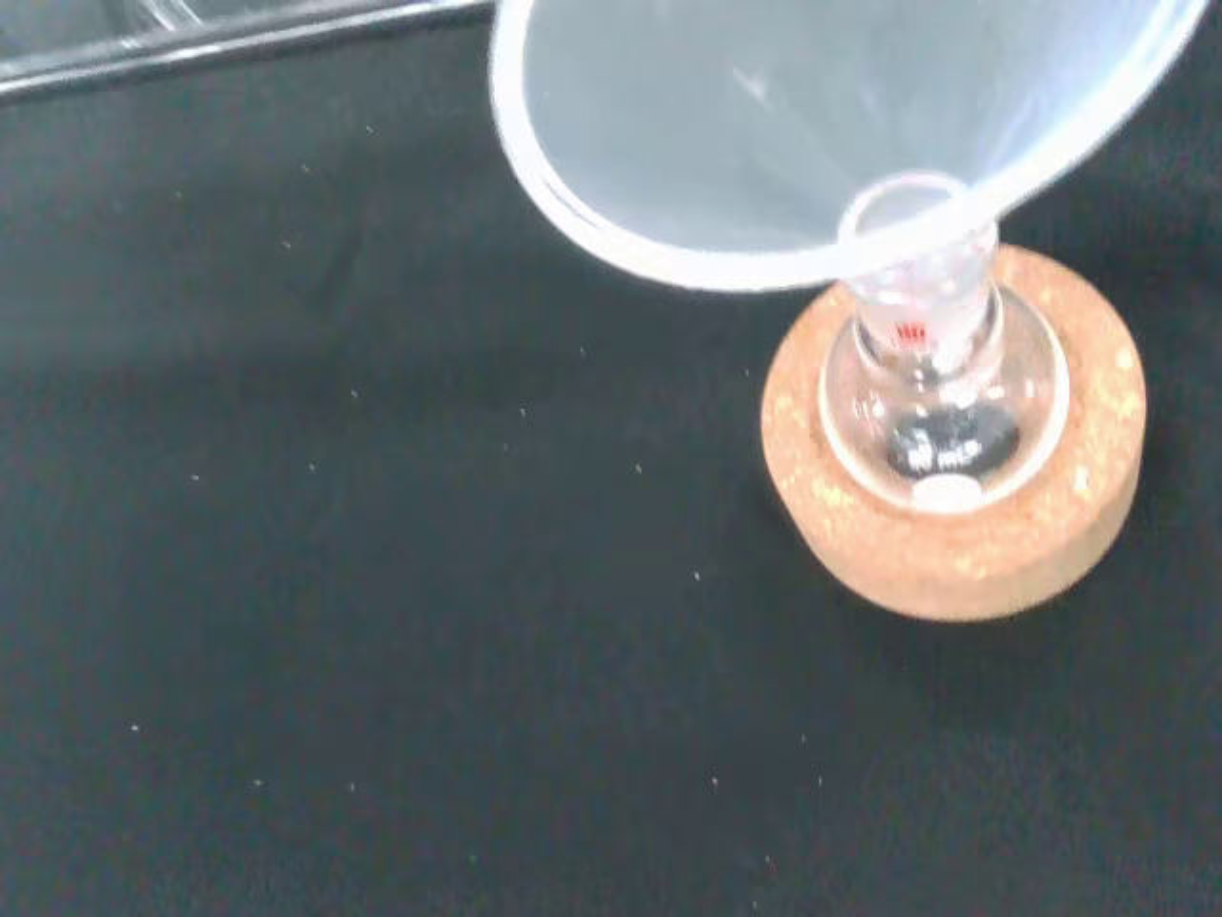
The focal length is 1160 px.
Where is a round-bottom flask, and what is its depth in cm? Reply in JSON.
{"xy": [944, 386], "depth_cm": 22.3}
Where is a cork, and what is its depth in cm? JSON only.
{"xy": [995, 562], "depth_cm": 23.0}
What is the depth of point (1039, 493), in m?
0.231
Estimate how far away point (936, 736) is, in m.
0.249
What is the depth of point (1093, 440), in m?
0.231
